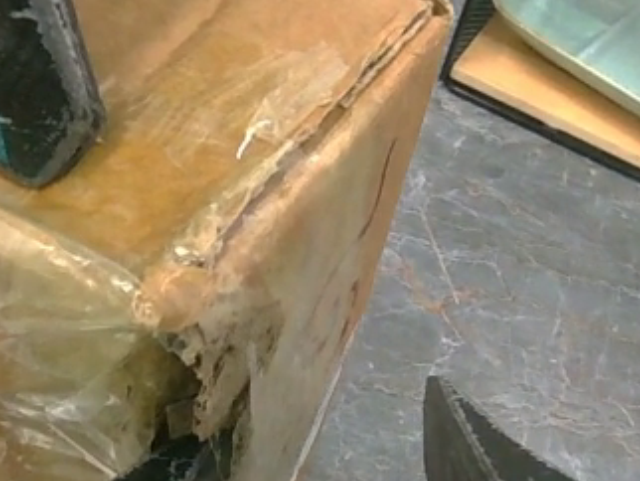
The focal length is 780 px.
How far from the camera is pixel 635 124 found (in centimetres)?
44.6

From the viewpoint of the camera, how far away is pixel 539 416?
0.335 m

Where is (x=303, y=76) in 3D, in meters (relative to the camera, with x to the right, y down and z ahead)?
(-0.002, -0.022, 0.105)

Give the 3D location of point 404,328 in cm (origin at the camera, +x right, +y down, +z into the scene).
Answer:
(3.9, 4.1, 35.5)

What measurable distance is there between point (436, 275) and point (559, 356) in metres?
0.070

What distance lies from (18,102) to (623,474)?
0.308 m

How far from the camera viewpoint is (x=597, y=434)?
13.10 inches

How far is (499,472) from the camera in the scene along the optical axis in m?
0.094

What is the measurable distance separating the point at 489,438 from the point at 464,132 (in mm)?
356

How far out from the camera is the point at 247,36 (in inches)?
4.32

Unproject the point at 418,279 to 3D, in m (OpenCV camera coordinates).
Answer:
(0.048, 0.019, 0.375)

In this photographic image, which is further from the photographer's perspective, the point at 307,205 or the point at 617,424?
the point at 617,424

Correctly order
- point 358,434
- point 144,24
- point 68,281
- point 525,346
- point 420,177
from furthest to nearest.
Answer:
point 420,177 → point 525,346 → point 358,434 → point 144,24 → point 68,281

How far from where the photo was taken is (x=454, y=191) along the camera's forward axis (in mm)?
415

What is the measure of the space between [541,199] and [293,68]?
1.111 feet

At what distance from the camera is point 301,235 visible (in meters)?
0.098

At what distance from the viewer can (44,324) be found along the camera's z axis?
8.6 centimetres

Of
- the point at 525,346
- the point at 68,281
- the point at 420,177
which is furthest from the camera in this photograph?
the point at 420,177

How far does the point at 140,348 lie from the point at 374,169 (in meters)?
0.048

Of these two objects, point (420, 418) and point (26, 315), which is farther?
point (420, 418)

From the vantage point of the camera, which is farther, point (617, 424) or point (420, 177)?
point (420, 177)

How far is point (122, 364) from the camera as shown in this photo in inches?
3.39

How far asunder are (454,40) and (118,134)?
378 millimetres
